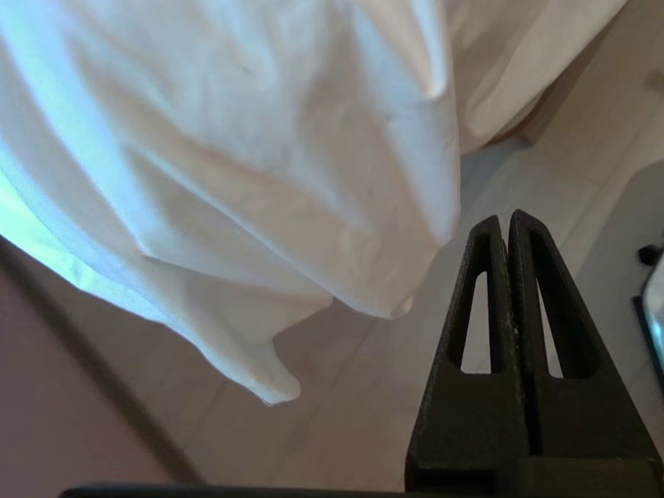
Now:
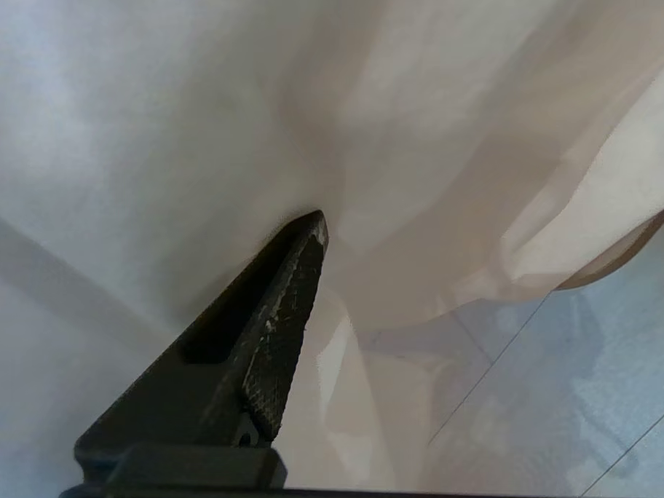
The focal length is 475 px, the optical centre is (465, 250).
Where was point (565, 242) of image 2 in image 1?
[502, 100]
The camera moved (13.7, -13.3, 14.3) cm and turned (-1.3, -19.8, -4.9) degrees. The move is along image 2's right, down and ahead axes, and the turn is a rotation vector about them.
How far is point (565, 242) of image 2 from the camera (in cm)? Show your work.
Match in image 1: (502, 100)
Lens distortion: small
Corrected for the turn = (502, 100) rotated by (1.3, 19.8, 4.9) degrees = (695, 84)
Disparity in y = 84 - 242 = -158 px
Pixels from centre = 84 - 250 = -166 px
Depth = (focal length × move down - pixels from centre × move ahead) / disparity = (475 × (-13.3) - (-166) × 14.3) / (-158) = (-6317.5 - (-2373.8)) / (-158) = -3943.7 / (-158) = 25.0 cm
